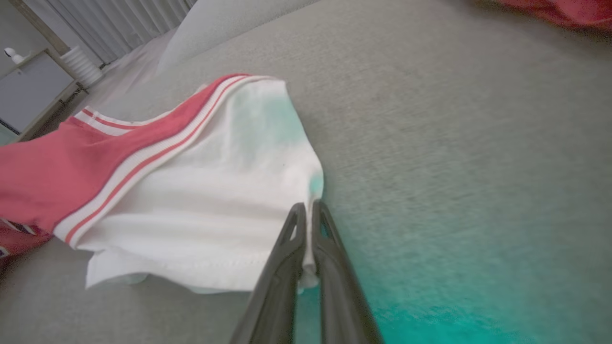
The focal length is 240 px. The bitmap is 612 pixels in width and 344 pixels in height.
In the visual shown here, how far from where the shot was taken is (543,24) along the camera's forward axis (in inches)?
5.09

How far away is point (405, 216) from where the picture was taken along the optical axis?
0.10 metres

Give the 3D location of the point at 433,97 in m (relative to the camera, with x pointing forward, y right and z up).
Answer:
(0.122, 0.066, 0.049)

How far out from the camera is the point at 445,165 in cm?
10.1

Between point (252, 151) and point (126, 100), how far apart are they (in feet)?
0.79

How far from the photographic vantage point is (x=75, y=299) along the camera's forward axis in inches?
4.73

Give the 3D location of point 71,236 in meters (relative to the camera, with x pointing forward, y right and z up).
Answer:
(0.128, -0.132, -0.025)

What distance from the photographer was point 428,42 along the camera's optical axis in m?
0.15

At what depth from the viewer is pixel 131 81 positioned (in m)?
1.96

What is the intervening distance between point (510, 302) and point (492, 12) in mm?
182

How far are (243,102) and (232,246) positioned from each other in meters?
0.08

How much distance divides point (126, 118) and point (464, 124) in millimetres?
278

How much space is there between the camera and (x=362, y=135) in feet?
0.40

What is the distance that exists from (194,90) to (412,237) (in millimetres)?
217

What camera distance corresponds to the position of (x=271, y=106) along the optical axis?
5.15 inches

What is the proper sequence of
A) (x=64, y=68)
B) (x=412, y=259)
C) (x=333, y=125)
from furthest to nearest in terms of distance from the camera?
(x=64, y=68), (x=333, y=125), (x=412, y=259)

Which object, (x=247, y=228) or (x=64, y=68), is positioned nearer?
(x=247, y=228)

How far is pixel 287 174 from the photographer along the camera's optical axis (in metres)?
0.12

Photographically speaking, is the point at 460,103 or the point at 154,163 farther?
the point at 154,163

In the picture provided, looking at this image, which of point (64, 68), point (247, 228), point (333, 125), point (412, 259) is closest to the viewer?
point (412, 259)

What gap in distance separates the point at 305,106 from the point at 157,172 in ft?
0.32

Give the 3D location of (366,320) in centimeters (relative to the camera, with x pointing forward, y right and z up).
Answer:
(5.5, 1.4, -3.1)

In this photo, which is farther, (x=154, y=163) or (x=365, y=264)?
(x=154, y=163)
